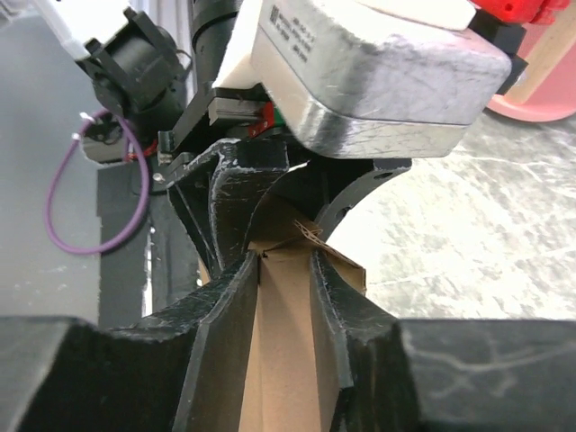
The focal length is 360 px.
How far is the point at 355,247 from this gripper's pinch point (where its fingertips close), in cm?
25.7

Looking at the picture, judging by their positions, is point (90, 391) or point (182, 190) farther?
point (182, 190)

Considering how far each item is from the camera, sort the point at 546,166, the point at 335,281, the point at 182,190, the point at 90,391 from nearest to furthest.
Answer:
the point at 90,391
the point at 335,281
the point at 182,190
the point at 546,166

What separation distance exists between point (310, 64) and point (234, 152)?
0.154 feet

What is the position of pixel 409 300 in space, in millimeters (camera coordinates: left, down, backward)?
(-120, 90, -370)

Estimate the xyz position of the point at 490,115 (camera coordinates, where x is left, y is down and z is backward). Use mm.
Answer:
(-254, -128, -457)

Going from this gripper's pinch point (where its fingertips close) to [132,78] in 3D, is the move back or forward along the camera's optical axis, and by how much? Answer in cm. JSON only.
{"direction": "forward", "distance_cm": 18.4}

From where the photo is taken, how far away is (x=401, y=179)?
0.425 meters

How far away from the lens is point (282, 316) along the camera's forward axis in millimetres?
149

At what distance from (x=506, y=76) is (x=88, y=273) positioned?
1.408 ft

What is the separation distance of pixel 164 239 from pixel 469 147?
0.386m

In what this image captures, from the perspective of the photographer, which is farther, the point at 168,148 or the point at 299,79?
the point at 168,148

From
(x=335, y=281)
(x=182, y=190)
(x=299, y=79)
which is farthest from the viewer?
(x=182, y=190)

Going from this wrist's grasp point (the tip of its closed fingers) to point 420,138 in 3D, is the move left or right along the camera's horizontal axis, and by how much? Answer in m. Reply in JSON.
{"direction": "right", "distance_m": 0.031}

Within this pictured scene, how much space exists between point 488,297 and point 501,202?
116 mm

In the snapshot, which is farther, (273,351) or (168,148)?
(168,148)

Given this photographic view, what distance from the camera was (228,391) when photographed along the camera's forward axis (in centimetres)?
9.3

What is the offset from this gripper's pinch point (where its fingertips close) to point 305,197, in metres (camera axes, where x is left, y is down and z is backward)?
(-0.010, -0.026, -0.017)

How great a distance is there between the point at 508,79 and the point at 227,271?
0.304 feet

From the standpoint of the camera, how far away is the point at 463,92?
0.066 metres

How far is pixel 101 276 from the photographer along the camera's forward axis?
38.7cm

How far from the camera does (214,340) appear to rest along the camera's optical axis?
0.253 feet

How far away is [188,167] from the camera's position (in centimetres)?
13.6

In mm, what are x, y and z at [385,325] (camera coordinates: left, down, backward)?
(-19, 23, -73)

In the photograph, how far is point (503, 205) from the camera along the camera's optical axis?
0.408 meters

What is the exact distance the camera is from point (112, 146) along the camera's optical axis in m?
0.450

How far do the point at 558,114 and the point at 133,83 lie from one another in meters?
0.486
